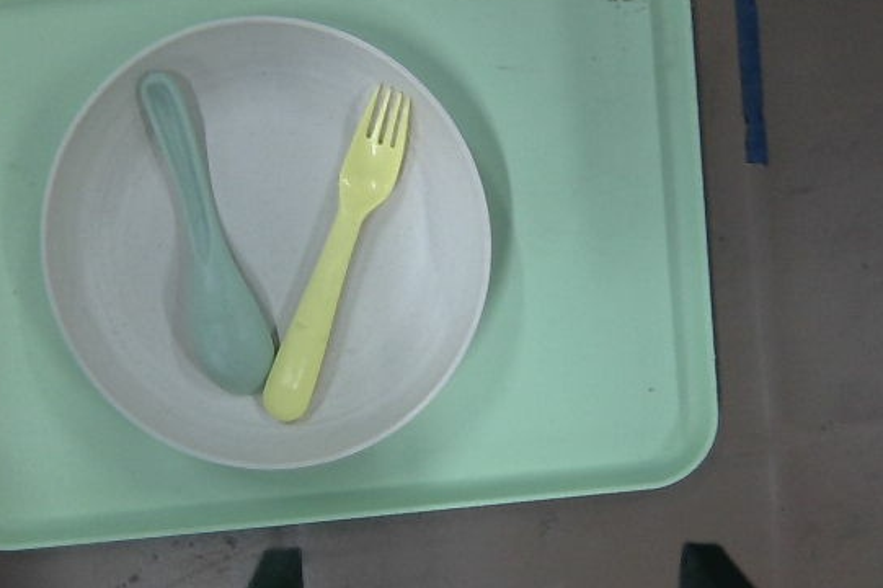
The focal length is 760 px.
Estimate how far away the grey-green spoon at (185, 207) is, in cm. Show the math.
Physical span ≈ 14.9 cm
Edge pixels: (143, 75), (246, 392)
Span in pixels = √((246 − 143)² + (392 − 75)²) = 333 px
Distance from the camera = focal length × physical span / span in pixels = 760 × 14.9 / 333 = 34.0 cm
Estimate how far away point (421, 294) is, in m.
0.357
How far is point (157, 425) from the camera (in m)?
0.353
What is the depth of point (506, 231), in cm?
35.7
